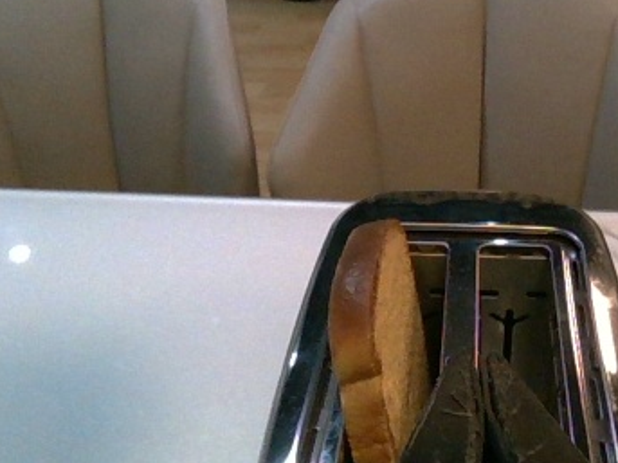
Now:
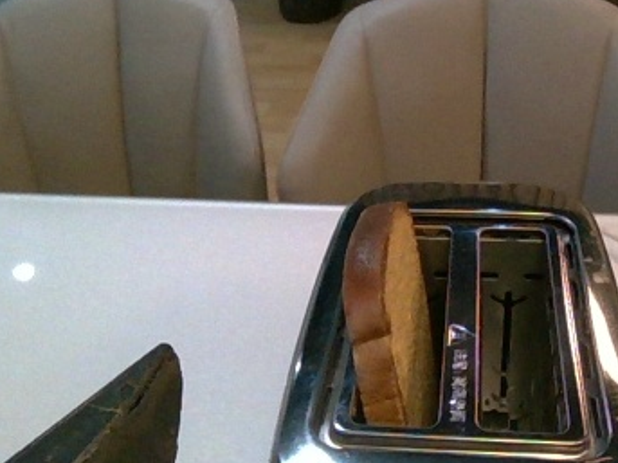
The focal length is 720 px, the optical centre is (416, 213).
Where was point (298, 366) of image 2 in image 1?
[280, 402]
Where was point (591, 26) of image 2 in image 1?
[595, 12]
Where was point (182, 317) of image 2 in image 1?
[169, 324]
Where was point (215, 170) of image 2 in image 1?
[204, 161]
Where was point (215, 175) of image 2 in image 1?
[204, 167]
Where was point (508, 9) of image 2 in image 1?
out of view
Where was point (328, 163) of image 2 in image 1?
[321, 155]
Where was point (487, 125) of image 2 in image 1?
[486, 115]
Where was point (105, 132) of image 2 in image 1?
[91, 121]
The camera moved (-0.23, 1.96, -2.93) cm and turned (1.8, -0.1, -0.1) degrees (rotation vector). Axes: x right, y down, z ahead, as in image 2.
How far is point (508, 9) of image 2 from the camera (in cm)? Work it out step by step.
Same point in image 1: out of view, so can't triangulate
Depth ~ 87.4 cm
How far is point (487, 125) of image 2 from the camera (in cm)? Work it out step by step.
Same point in image 1: (486, 115)
Lens distortion: small
With the camera's turn undone = (486, 115) rotated by (-1.8, 0.1, 0.1) degrees = (487, 138)
Shift in y = 138 - 125 = 13 px
Pixels from centre = 138 - 213 = -75 px
Depth = (focal length * move down - pixels from centre * move ahead) / shift = (720 * 1.96 - (-75) * (-2.93)) / 13 = (1411.2 - 219.75) / 13 = 1191.45 / 13 = 91.7 cm
